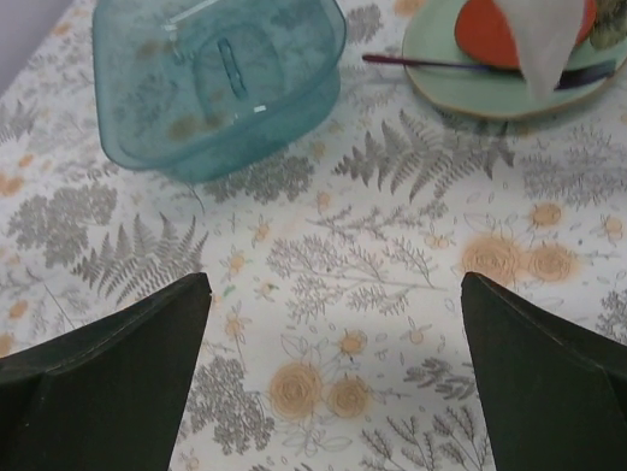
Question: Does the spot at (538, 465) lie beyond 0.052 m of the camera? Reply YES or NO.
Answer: YES.

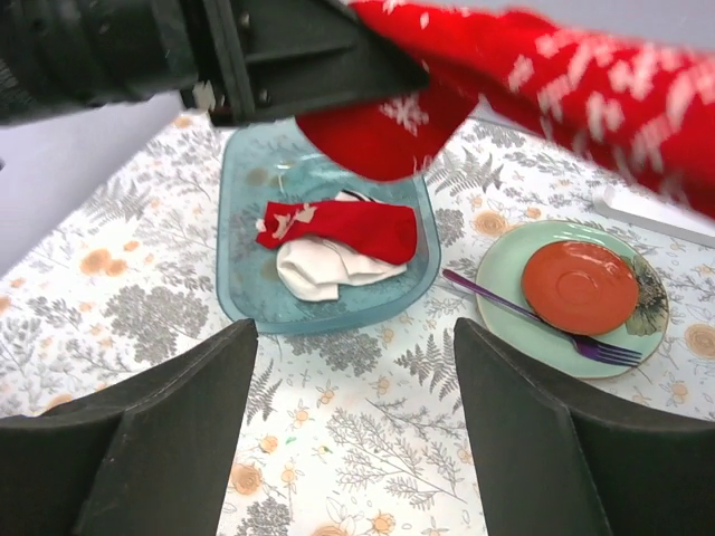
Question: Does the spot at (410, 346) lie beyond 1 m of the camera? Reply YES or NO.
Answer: NO.

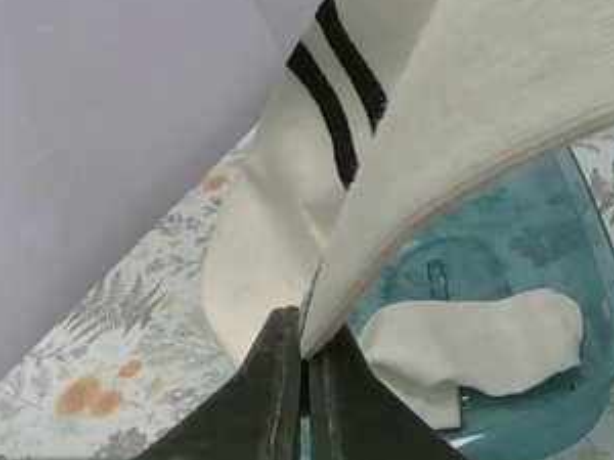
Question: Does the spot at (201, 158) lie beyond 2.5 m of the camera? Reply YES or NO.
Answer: NO.

